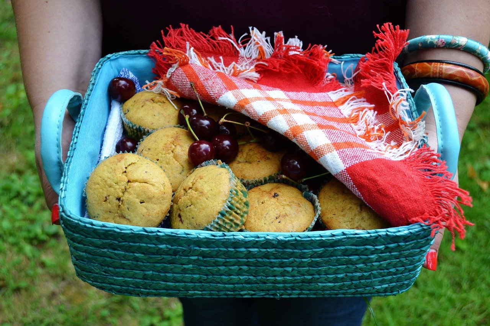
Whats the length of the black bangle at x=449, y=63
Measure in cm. 7.1 cm.
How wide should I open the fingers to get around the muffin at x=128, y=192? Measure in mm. 69 mm.
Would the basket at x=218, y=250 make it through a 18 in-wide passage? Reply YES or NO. YES.
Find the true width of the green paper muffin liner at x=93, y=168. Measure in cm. 7.5 cm.
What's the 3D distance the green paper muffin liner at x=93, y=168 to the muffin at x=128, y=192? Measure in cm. 6.8 cm.
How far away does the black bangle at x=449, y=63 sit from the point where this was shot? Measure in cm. 56.8 cm.
